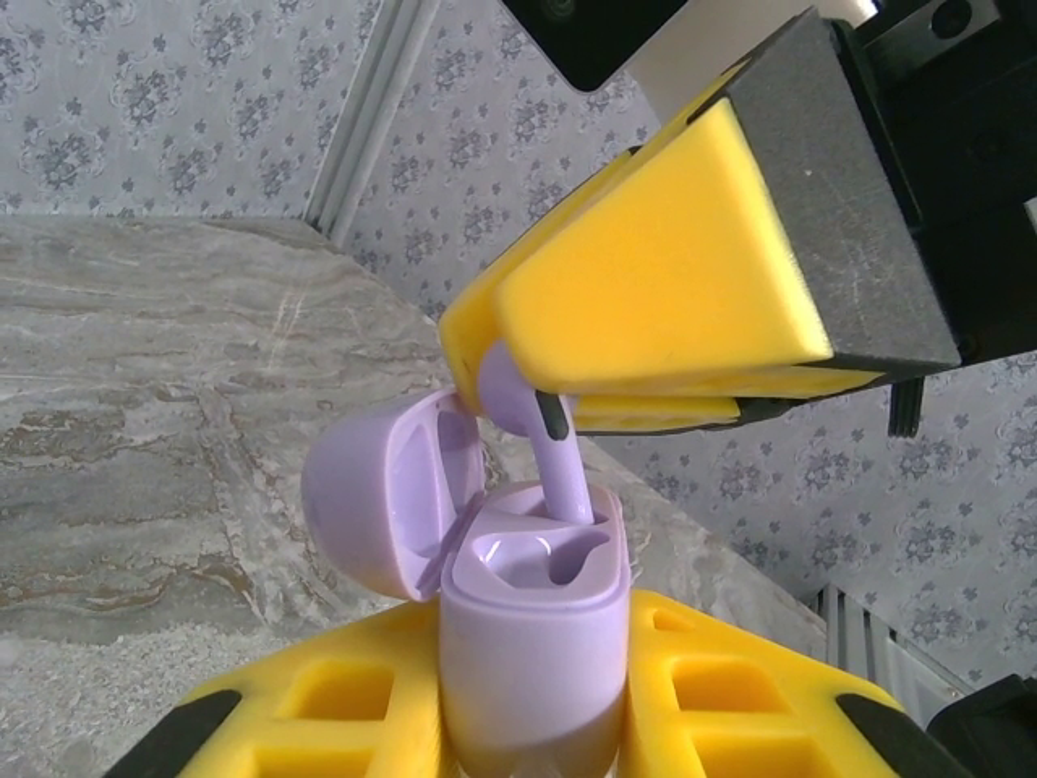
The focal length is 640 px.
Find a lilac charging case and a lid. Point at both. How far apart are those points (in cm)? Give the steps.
Lilac charging case: at (532, 641), depth: about 6.0 cm
Lid: at (386, 495), depth: about 6.5 cm
Difference across the image: about 2.0 cm
Depth difference = 6.5 - 6.0 = 0.5 cm
Straight-line distance = sqrt(difference across the image^2 + depth difference^2) = sqrt(2.0^2 + 0.5^2) = 2.1 cm
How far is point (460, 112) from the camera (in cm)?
72.5
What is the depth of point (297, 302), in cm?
59.3
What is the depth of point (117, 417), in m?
0.377
